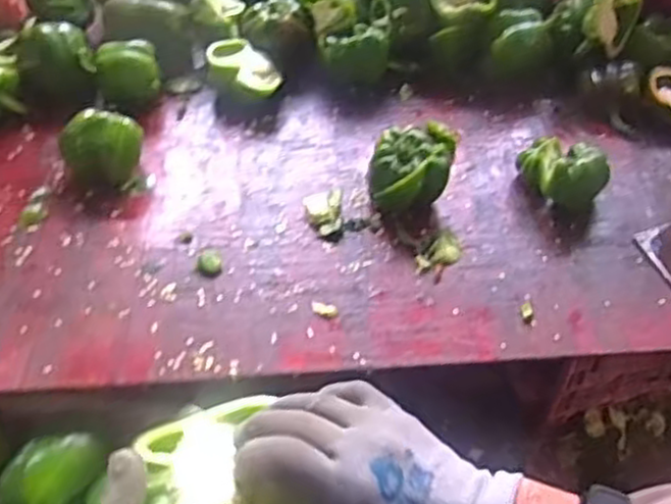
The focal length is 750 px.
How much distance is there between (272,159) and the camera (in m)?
0.855

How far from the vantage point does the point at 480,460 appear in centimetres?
101.7

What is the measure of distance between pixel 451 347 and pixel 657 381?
0.469 metres

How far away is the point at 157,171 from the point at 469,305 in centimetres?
36.5

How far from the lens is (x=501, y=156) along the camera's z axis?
33.88 inches

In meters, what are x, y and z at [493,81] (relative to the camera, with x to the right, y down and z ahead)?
(0.207, -0.224, 0.954)

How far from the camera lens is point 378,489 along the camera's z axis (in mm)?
388

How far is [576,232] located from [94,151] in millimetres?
507

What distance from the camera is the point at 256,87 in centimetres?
89.6

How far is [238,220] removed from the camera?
2.595 feet

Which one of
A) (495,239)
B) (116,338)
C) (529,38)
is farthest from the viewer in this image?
(529,38)

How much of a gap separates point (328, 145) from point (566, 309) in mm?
328

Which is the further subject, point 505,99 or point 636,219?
point 505,99

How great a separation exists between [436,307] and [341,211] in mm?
151

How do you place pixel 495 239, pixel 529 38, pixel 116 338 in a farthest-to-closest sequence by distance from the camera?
pixel 529 38 > pixel 495 239 > pixel 116 338

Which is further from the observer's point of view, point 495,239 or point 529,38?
point 529,38

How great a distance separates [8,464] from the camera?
66.6 centimetres

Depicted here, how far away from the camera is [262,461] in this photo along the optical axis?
391mm

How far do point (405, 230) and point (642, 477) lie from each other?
482 millimetres

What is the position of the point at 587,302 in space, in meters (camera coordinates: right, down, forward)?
(0.248, 0.049, 0.727)

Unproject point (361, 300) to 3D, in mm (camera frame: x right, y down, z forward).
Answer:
(26, 44, 725)

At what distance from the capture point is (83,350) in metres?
0.687
